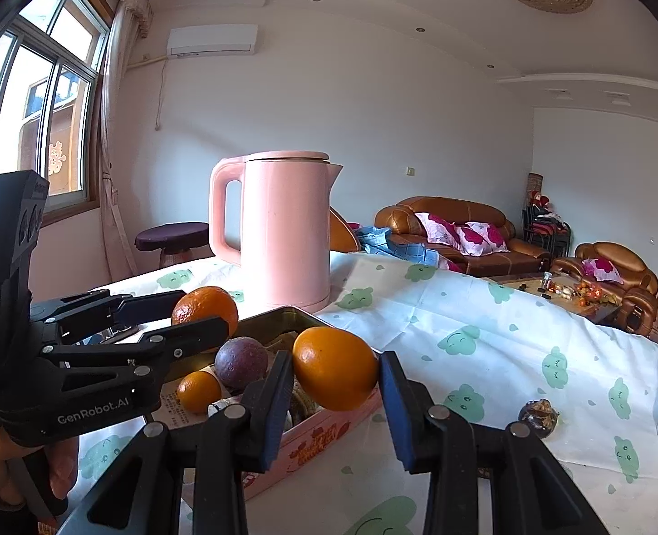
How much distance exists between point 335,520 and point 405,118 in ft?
10.411

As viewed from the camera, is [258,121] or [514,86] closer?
[258,121]

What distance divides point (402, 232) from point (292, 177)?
226.6 cm

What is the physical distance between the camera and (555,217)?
289.6 cm

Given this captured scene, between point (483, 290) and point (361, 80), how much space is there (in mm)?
2770

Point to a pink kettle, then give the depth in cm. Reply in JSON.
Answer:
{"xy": [285, 227], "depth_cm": 36.2}

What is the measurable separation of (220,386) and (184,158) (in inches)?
95.67

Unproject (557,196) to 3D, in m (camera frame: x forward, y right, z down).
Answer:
(3.100, 3.473, -1.167)

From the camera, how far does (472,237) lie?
246.7 centimetres

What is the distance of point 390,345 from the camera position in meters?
0.325

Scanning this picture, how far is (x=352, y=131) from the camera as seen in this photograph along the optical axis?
2.499 metres

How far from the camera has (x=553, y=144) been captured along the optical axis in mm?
2978

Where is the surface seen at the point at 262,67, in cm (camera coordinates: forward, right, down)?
(202.1, -61.1, -184.3)

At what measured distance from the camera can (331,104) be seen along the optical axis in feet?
7.705

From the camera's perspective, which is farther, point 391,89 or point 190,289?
point 391,89

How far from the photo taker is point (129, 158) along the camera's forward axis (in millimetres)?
1847

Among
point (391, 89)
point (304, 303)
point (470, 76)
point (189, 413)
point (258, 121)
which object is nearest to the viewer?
point (189, 413)

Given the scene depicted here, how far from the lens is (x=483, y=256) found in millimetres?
2349

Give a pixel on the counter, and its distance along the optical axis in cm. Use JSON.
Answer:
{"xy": [489, 328], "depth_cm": 33.4}
